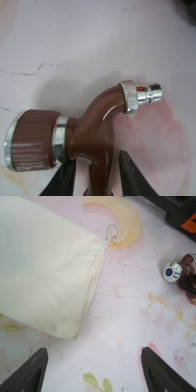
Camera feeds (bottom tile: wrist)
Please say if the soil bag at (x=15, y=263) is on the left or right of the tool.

Left.

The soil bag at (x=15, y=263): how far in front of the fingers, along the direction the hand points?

12.9 cm.

